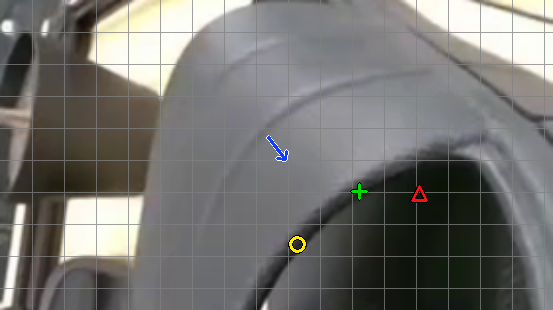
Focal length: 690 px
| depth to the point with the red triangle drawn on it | 12.8 centimeters. |
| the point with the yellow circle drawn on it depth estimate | 10.4 centimeters. |
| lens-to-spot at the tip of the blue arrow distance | 11.3 centimeters. |
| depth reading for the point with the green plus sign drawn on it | 10.2 centimeters. |
